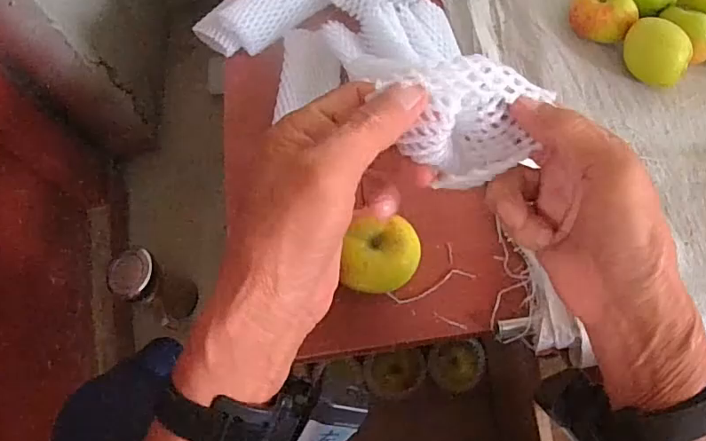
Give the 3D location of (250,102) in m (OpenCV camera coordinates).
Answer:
(-0.096, -0.113, 0.500)

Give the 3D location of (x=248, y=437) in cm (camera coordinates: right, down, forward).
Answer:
(-5.1, 10.0, 24.1)

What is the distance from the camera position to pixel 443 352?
0.720 metres

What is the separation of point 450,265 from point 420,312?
44 millimetres

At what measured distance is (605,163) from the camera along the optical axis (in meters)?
0.237

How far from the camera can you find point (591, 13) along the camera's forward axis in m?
0.442

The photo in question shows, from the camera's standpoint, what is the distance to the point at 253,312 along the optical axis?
232 millimetres

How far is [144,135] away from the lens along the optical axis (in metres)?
0.876

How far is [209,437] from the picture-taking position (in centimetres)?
23.5

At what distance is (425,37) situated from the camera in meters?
0.455

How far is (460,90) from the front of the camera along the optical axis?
0.263 meters

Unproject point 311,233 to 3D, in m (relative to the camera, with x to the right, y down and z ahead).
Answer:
(-0.018, 0.005, 0.234)

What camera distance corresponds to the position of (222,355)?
232mm
